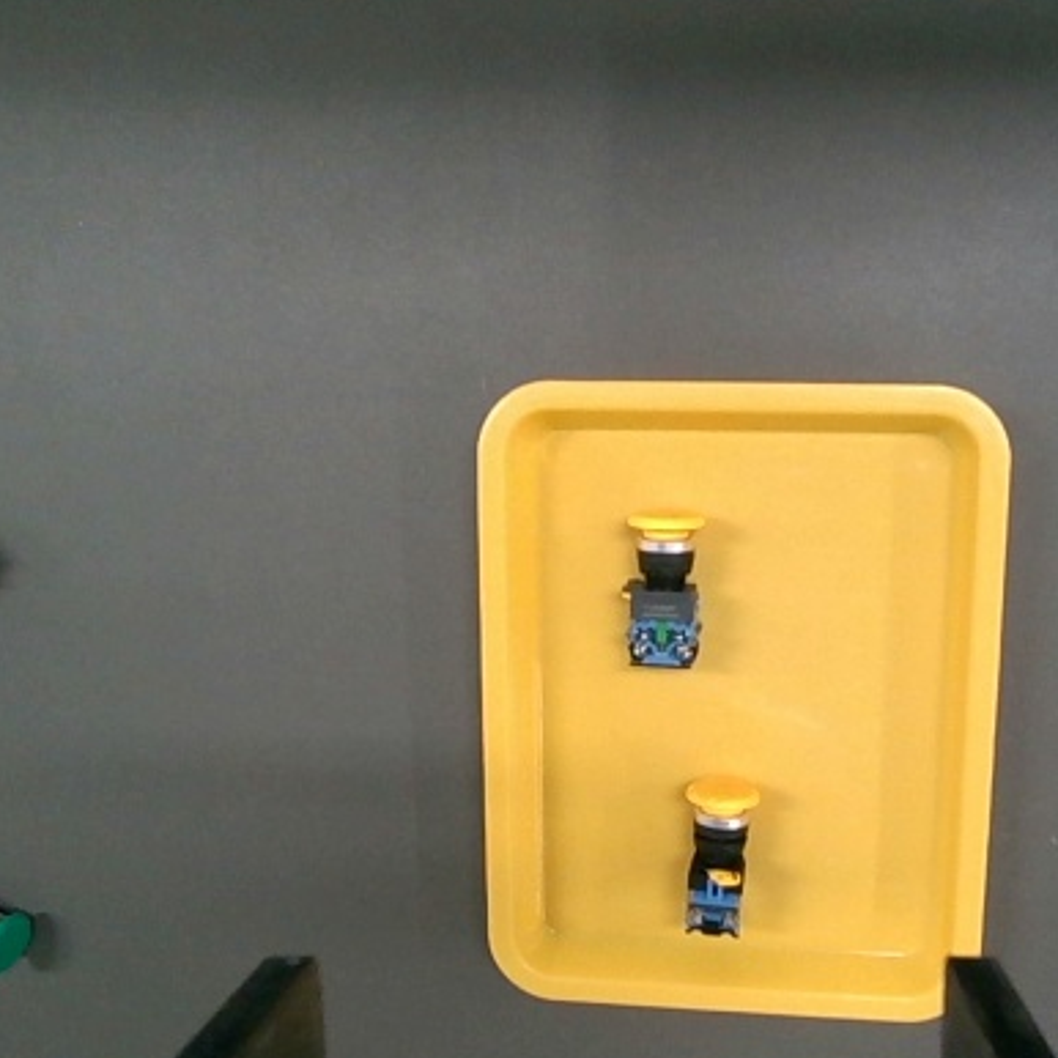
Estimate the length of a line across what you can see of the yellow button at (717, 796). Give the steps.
Real span ≈ 3.8 cm
Edge pixels: (686, 796), (757, 796)
Apparent span = 757 - 686 = 71 px
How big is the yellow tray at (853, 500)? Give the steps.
Real span ≈ 33.2 cm
Edge pixels: (738, 1008), (745, 383)
Apparent span = √((745 - 738)² + (1008 - 383)²) = 625 px
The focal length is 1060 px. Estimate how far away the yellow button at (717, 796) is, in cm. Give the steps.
Depth = focal length · real span / apparent span = 1060 · 3.8 / 71 = 56.7 cm
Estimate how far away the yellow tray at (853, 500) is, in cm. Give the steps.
Depth = focal length · real span / apparent span = 1060 · 33.2 / 625 = 56.3 cm
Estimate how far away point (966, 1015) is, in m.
0.135
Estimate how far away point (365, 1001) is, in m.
0.632
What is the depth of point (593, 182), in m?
0.543
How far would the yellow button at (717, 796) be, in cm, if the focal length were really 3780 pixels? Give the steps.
Depth = focal length · real span / apparent span = 3780 · 3.8 / 71 = 202.3 cm
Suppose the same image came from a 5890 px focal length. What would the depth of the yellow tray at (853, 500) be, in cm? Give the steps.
Depth = focal length · real span / apparent span = 5890 · 33.2 / 625 = 312.9 cm
